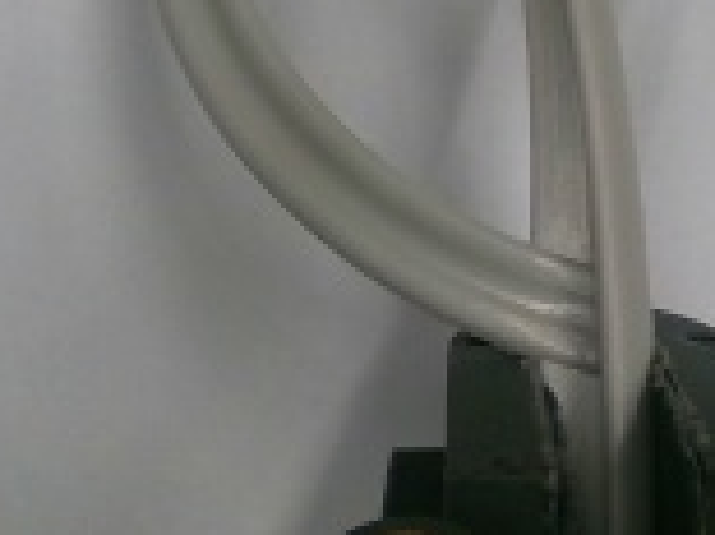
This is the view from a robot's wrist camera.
(1) What's the depth of the surface at <186, 136> in this frame, in inches? Roughly is fine. Answer in JSON.
Solution: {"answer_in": 4}
(2) Give me the range from the camera to the surface at <140, 338>. [inches] Roughly is fine. Answer in JSON.
Solution: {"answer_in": 4}
(3) Say the depth of the surface at <399, 495>. [inches] Roughly is fine. Answer in JSON.
Solution: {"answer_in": 3}
